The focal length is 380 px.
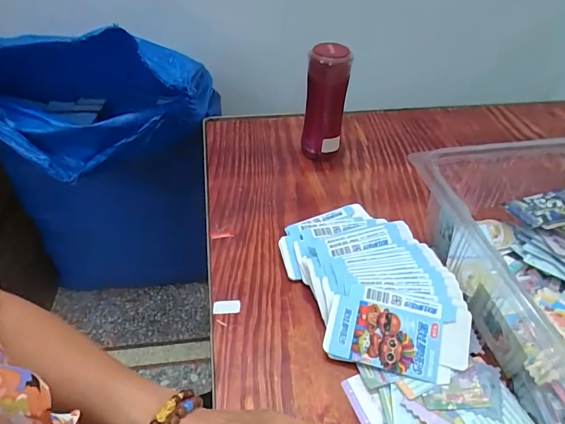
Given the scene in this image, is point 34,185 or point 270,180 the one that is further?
point 34,185

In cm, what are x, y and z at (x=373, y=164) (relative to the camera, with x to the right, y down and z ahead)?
(16.3, -8.5, 68.6)

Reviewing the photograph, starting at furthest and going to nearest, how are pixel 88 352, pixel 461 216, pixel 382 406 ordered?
pixel 461 216 > pixel 382 406 > pixel 88 352

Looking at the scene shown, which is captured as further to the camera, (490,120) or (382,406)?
(490,120)

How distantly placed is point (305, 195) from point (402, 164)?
0.187 metres

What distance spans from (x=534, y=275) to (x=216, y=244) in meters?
0.414

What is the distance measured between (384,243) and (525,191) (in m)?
0.229

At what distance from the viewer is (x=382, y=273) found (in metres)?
0.460

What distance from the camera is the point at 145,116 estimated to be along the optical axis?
78.7 centimetres

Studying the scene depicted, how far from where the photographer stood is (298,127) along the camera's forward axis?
79.0 centimetres

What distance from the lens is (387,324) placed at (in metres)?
0.422

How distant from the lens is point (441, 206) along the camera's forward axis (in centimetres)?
47.0

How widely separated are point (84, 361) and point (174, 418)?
9.1 cm

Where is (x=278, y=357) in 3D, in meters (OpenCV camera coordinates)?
(-0.005, 0.161, 0.425)

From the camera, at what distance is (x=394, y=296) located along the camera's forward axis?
0.436 metres

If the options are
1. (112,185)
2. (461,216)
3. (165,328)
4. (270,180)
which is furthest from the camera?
(165,328)

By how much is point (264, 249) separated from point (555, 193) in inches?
16.55

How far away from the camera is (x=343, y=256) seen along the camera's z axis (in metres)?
0.478

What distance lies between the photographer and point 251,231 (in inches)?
22.12

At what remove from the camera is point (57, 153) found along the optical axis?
779mm

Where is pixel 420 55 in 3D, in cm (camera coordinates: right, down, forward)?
(24.7, -28.1, 68.7)

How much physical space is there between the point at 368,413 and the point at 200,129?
58.4cm

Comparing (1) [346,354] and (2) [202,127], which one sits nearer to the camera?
(1) [346,354]
